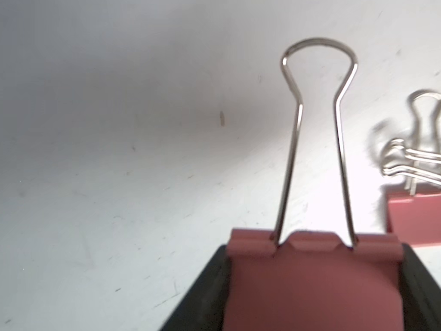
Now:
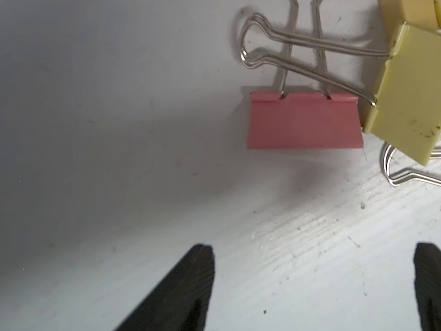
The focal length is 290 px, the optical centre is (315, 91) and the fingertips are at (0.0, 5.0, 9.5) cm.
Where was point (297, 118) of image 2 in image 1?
[426, 214]
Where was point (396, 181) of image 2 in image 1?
out of view
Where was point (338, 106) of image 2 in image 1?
out of view
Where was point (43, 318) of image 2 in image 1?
out of view
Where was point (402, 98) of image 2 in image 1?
out of view
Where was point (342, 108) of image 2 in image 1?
out of view
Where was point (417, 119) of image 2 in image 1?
out of view
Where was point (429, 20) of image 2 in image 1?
out of view
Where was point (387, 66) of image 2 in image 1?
out of view
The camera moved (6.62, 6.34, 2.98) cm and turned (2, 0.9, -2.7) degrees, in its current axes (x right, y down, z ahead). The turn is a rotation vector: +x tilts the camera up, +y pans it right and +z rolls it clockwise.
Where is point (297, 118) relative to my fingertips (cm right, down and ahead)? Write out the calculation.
Match in image 1: (426, 214)
Lens distortion: small
Without the rotation = (426, 214) rotated by (-2, -0.9, 2.7) degrees = (416, 230)
Shift in x = 416 - 297 = 119 px
Pixels from centre = 416 - 315 = 101 px
Depth = (focal length * move right - pixels from centre * move ahead) / shift = (290 * 6.62 - 101 * 2.98) / 119 = (1919.8 - 300.98) / 119 = 1618.82 / 119 = 13.6 cm
Right of the camera = (x - centre x) * depth / focal length = (297 - 315) * 13.6 / 290 = -0.8 cm
Down from the camera = (y - centre y) * depth / focal length = (118 - 91) * 13.6 / 290 = 1.3 cm
Offset = (right, down, depth) - fingertips = (-0.8, 1.3, 13.6) - (0.0, 5.0, 9.5) = (-0.8, -3.7, 4.1) cm
Between the fingers? no
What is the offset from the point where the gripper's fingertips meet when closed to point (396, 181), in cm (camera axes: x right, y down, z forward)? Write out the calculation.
Match in image 1: out of view, so can't triangulate
Estimated depth: about 14.7 cm
Right of the camera: about 4.1 cm
Down from the camera: about 4.3 cm
Offset = (right, down, depth) - fingertips = (4.1, 4.3, 14.7) - (0.0, 5.0, 9.5) = (4.1, -0.7, 5.2) cm
Between the fingers? no
